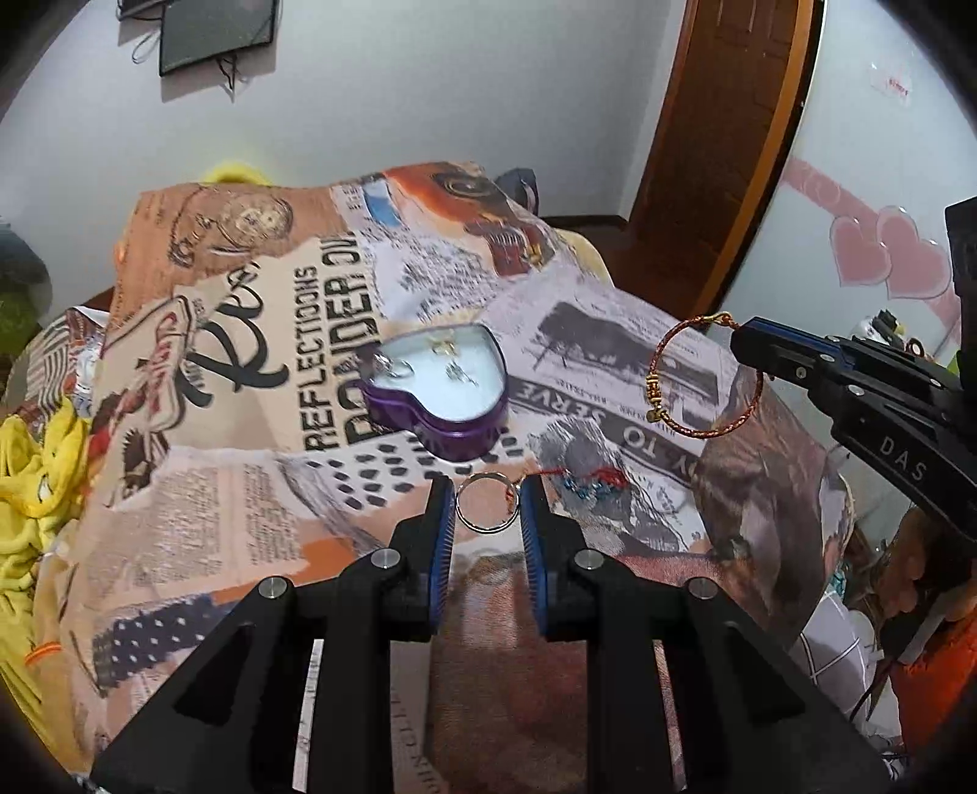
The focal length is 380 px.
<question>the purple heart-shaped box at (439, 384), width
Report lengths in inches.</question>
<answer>3.6 in.</answer>
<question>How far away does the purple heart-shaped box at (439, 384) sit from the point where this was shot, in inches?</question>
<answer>9.7 in.</answer>
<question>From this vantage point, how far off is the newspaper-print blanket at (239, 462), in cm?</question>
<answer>18.1 cm.</answer>
